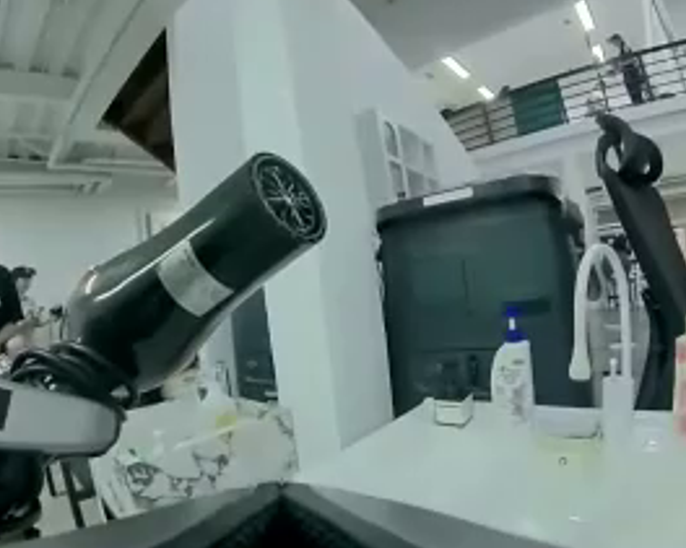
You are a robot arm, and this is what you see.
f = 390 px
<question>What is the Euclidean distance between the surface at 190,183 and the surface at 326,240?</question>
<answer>112.3 cm</answer>
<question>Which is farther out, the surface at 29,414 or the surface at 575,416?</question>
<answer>The surface at 575,416</answer>
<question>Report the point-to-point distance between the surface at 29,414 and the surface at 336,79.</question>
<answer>117.1 cm</answer>
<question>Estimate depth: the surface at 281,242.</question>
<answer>15.8 cm</answer>
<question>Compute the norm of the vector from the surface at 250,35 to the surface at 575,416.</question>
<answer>128.2 cm</answer>
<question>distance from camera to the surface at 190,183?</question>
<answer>179.1 cm</answer>
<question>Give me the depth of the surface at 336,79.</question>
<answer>111.1 cm</answer>
